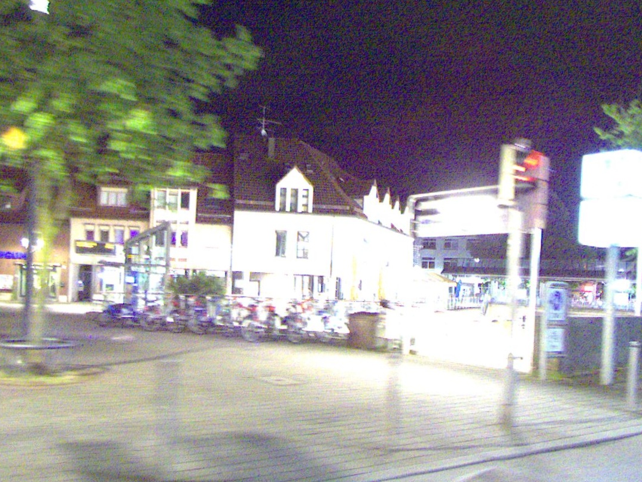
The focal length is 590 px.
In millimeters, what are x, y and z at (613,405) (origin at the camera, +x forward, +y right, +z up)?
(8328, 3865, -2121)

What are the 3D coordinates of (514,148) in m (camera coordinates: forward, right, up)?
(6.95, 2.10, 0.97)

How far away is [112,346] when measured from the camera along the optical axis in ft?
38.8

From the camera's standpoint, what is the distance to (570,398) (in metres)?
8.62

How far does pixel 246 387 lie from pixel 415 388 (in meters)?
2.49

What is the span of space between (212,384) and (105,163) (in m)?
3.36

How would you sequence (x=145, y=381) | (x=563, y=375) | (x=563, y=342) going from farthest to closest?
(x=563, y=342) → (x=563, y=375) → (x=145, y=381)

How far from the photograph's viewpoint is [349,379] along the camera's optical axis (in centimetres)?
924

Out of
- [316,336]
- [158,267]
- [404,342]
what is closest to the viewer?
[404,342]

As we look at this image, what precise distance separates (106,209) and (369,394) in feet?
129

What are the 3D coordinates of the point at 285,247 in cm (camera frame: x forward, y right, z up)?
(4522, -281, -51)

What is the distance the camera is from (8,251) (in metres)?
41.6

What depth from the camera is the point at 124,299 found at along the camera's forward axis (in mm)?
18719

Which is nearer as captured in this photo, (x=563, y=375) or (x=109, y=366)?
(x=109, y=366)

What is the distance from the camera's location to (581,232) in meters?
10.8

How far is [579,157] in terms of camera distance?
431 inches

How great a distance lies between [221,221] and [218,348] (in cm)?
3323

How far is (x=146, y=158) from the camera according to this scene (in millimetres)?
8914

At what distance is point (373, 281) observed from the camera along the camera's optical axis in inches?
1832

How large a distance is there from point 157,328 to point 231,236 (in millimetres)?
27992

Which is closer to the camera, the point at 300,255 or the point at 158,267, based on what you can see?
the point at 158,267

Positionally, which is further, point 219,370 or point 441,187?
point 441,187

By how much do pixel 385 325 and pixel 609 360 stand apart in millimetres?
4514
